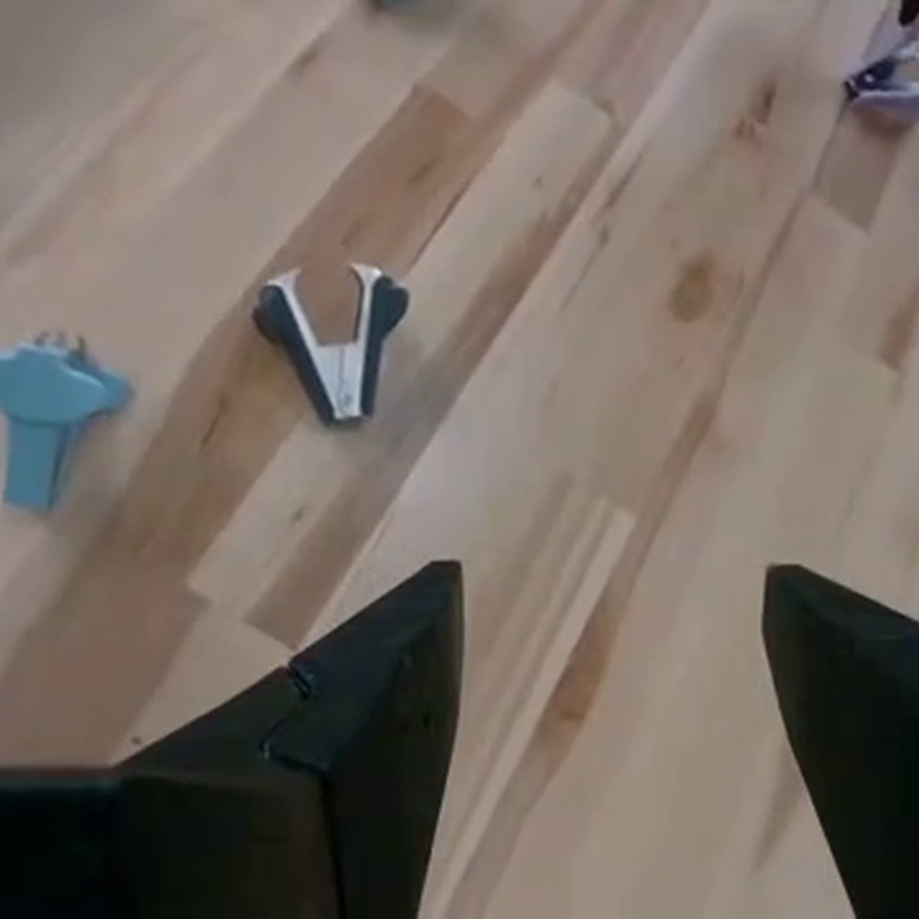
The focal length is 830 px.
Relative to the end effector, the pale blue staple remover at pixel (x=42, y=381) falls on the left.
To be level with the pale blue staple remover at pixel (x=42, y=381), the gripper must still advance 13.3 centimeters.
